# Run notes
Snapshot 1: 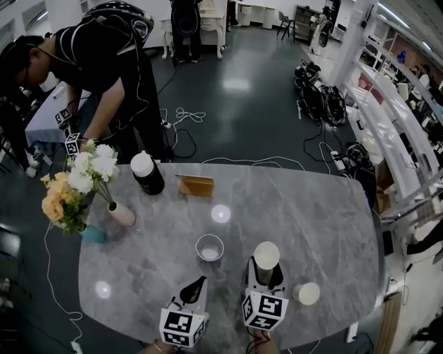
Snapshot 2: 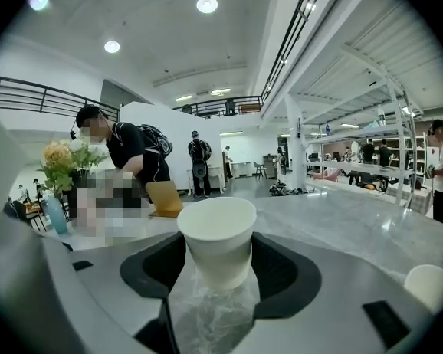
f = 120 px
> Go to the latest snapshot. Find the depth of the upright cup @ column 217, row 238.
approx. 6.8 cm
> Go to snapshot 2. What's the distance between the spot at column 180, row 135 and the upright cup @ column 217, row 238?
approx. 363.7 cm
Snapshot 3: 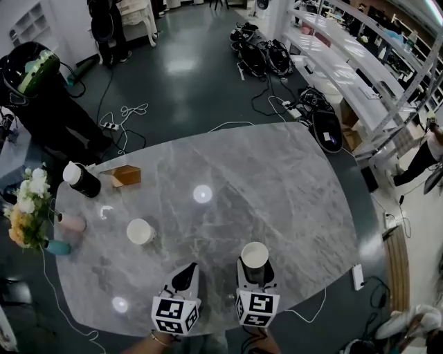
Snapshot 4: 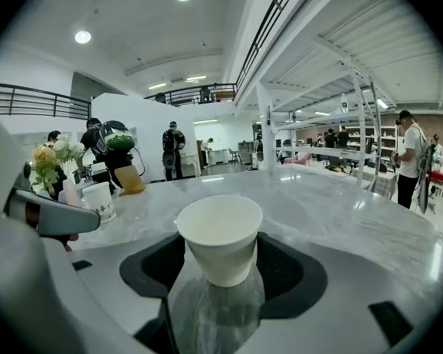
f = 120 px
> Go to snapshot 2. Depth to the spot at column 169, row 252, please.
approx. 6.7 cm
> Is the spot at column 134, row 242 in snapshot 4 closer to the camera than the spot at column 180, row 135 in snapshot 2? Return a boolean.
true
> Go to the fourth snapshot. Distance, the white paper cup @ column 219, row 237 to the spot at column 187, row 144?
approx. 349.7 cm
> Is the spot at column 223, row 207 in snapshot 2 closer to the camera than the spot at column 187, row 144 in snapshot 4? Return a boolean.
true
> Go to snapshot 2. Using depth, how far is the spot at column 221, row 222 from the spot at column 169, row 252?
approx. 4.3 cm
